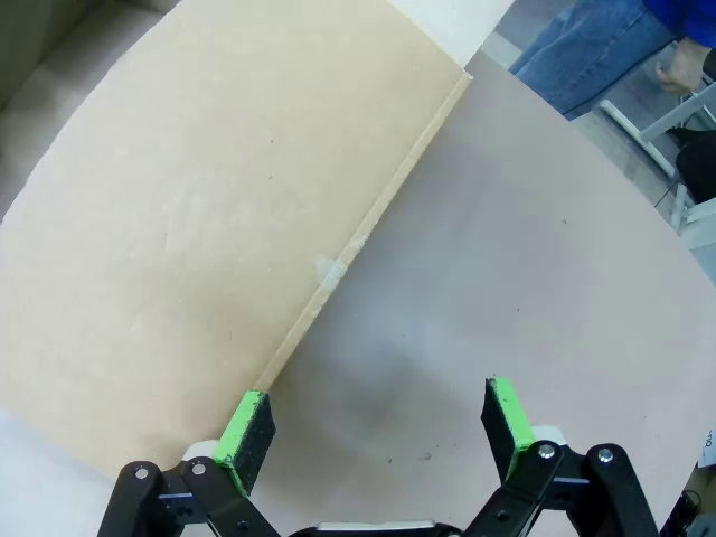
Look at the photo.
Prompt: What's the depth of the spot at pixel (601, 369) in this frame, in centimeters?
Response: 28.0 centimeters

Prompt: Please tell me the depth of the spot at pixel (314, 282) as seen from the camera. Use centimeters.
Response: 15.5 centimeters

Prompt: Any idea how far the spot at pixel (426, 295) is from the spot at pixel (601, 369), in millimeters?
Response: 162 millimeters

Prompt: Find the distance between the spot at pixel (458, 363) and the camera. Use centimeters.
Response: 26.6 centimeters

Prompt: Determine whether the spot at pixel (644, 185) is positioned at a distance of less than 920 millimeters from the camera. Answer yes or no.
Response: No

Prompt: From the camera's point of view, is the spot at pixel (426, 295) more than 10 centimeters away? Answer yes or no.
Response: Yes

